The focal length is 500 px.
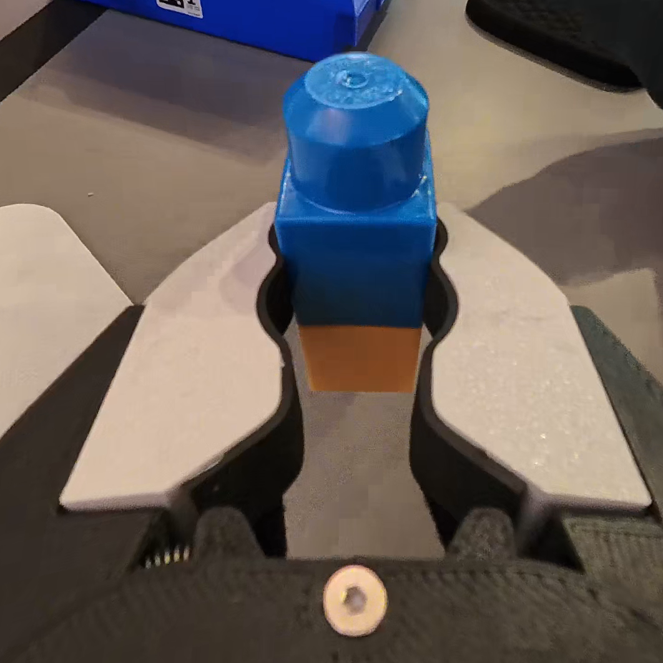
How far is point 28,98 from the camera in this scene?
34.5cm

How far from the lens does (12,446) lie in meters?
0.073

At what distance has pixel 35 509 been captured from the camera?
0.067 m

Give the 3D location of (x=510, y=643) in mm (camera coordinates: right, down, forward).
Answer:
(17, 28, 51)

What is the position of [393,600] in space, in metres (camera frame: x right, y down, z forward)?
(0.006, 0.025, 0.054)

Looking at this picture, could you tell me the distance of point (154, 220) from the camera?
30.2 centimetres

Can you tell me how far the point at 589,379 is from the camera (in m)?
0.077

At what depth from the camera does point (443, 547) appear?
9.11 inches

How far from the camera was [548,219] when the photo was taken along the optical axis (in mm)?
316

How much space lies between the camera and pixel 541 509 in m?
0.064

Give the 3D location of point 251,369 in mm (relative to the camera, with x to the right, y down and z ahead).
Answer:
(-12, 5, 82)

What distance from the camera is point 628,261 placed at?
0.303 metres
